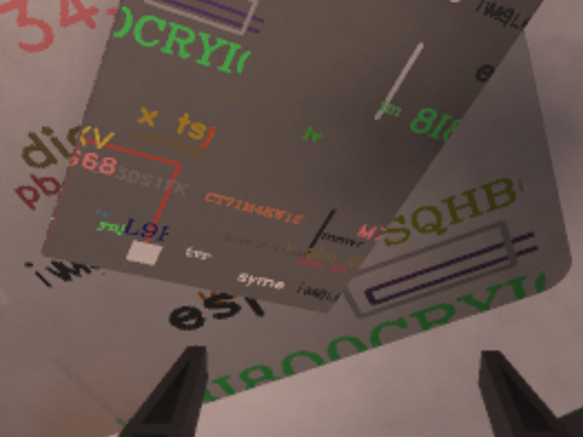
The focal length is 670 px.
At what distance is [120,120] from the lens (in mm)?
215

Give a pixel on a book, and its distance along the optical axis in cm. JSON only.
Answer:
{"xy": [287, 54], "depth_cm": 20.3}

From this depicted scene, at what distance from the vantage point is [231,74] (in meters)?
0.21

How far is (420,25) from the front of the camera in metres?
0.20

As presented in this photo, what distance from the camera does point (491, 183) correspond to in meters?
0.26

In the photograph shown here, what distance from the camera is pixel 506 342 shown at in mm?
341

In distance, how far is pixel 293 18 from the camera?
0.638ft

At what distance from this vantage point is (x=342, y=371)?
34.3 cm
